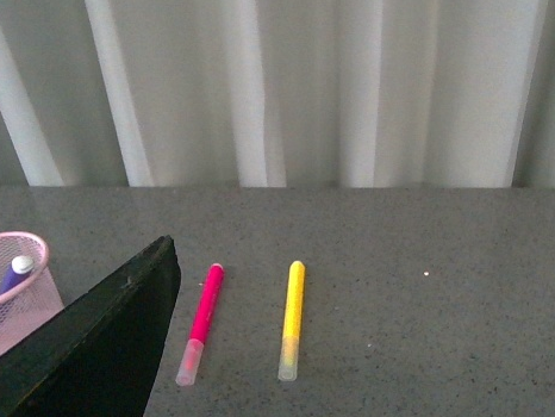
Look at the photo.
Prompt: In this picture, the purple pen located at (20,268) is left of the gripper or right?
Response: Left.

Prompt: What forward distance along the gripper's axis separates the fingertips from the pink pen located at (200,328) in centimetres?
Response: 21.4 cm.

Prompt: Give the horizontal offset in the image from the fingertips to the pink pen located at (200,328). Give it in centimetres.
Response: Left 12.4 cm.

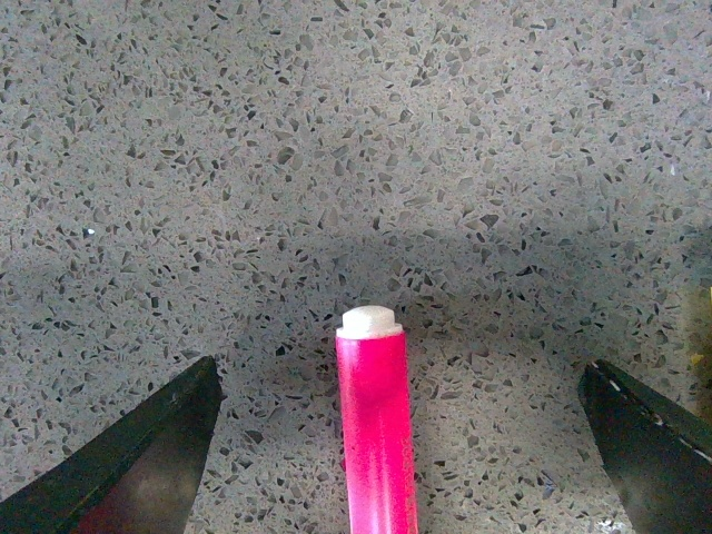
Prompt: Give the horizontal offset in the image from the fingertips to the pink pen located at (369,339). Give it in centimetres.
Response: Left 0.5 cm.

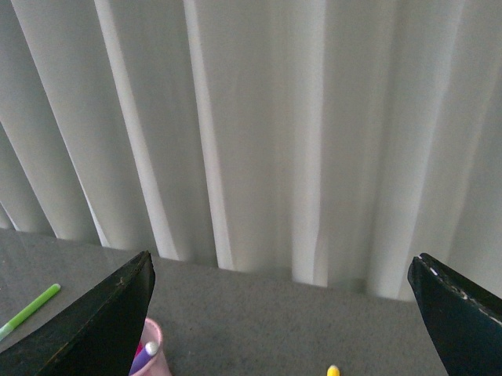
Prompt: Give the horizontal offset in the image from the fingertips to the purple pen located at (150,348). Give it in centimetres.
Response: Left 12.3 cm.

